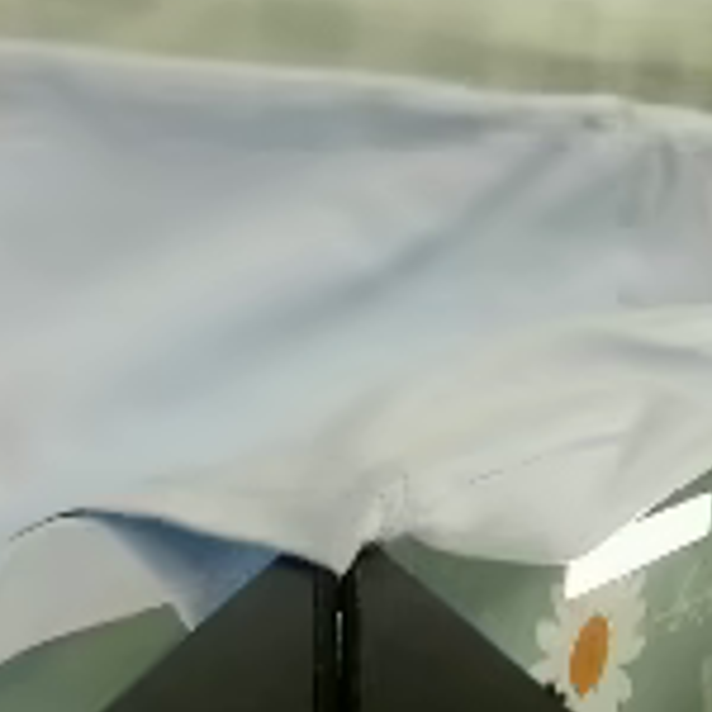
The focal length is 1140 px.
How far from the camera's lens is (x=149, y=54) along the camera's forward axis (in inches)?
11.76

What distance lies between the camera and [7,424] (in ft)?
0.895

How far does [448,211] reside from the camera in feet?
1.306

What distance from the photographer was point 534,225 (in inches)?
17.35

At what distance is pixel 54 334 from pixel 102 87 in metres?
0.063

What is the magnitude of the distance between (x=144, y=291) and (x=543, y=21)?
0.218 meters

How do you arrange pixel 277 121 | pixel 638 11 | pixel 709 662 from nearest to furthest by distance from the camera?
1. pixel 277 121
2. pixel 638 11
3. pixel 709 662

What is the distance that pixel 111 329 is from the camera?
29.5 cm

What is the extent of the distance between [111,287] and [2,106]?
5.3cm

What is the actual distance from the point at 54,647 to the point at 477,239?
208 mm

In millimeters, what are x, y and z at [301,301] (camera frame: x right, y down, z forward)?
(-16, -16, 345)

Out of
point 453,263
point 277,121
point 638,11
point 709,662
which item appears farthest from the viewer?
point 709,662

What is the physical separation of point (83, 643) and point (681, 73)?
1.261 feet

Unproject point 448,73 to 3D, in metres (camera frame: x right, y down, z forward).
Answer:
(0.032, -0.098, 0.398)

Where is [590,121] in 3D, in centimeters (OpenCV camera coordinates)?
(9.3, -9.4, 45.8)

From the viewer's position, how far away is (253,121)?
32.6 cm

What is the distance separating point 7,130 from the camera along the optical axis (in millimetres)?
268

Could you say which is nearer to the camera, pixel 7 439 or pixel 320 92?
pixel 7 439

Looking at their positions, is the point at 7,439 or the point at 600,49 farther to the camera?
the point at 600,49

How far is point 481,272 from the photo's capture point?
41.9 cm

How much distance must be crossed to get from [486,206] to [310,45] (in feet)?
0.332

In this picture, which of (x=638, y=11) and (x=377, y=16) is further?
(x=638, y=11)

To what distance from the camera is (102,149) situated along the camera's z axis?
28.8 cm
